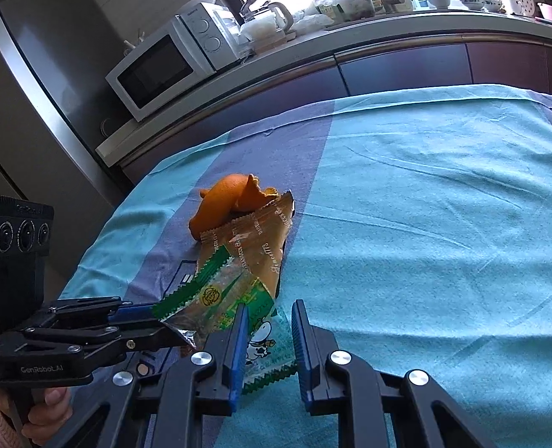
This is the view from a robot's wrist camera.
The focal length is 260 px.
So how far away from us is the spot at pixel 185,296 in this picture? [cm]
13.4 cm

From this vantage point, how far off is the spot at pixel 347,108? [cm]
28.0 cm

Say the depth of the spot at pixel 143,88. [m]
0.742 m

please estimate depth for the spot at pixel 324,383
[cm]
6.6 cm

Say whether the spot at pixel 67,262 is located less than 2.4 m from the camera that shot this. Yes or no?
Yes

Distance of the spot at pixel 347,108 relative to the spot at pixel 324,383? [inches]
11.5 in

